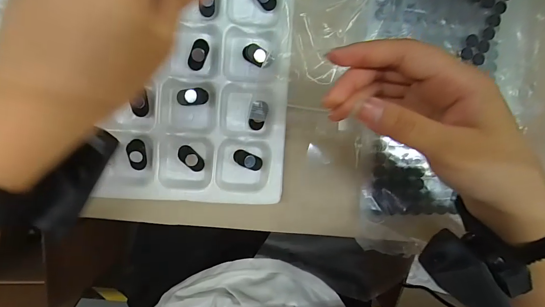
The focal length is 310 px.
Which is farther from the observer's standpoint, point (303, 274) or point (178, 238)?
point (178, 238)

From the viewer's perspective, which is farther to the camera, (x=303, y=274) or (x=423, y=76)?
(x=303, y=274)

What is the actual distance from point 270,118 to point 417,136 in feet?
0.393

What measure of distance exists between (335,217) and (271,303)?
0.114 metres

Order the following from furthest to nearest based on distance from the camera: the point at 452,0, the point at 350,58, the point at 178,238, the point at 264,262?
1. the point at 178,238
2. the point at 264,262
3. the point at 452,0
4. the point at 350,58

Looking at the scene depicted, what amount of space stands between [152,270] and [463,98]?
1.269 ft

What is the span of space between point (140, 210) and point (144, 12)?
6.90 inches

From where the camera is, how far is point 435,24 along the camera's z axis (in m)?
0.269

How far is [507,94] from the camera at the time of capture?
0.289m

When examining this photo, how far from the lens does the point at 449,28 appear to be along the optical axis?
27.1cm

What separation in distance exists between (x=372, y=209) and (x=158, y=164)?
7.13 inches

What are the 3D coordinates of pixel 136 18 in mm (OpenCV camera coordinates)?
(-53, -52, 120)

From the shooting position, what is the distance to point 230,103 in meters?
0.248

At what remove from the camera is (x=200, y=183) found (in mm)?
240

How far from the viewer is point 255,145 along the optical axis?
0.828ft

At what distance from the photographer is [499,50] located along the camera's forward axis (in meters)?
0.281

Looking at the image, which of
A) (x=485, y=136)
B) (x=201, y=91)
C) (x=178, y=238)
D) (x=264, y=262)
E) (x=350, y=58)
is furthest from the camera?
(x=178, y=238)

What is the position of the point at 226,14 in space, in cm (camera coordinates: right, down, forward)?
(-3.5, -10.5, 23.8)

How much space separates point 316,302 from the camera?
327 millimetres

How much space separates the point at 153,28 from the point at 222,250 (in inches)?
13.23

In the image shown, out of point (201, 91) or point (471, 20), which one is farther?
point (471, 20)

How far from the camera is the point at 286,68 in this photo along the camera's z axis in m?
0.246

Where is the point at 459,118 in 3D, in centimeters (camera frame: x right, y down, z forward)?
(9.2, -1.7, 16.1)
